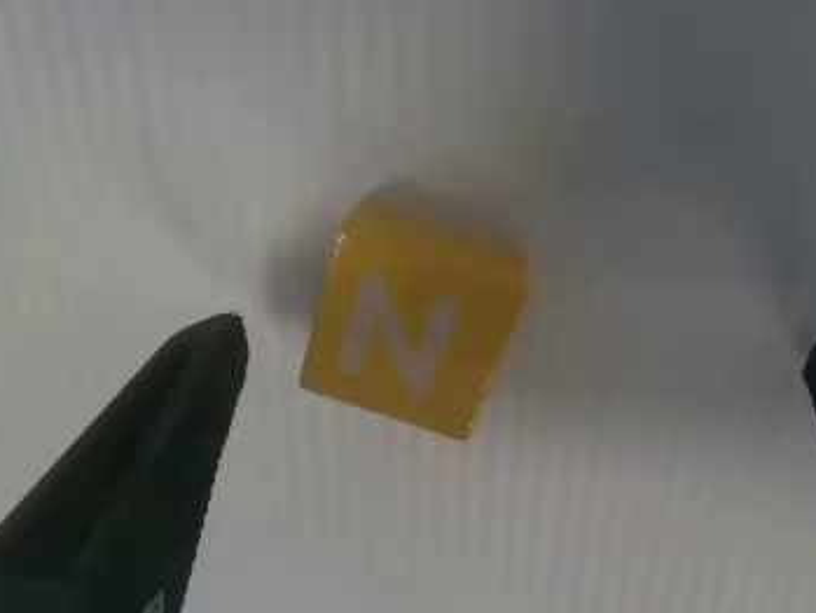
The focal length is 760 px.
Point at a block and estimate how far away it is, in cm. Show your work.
Position in the image: (429, 286)
Opposite edges: (326, 291), (506, 350)
Span in pixels = sqrt((506 - 326)**2 + (350 - 291)**2) = 189 px
True span ~ 2.8 cm
Distance = focal length * true span / span in pixels = 760 * 2.8 / 189 = 11.3 cm
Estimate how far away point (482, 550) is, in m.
0.15
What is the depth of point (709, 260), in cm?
12.2
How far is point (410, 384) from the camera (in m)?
0.12
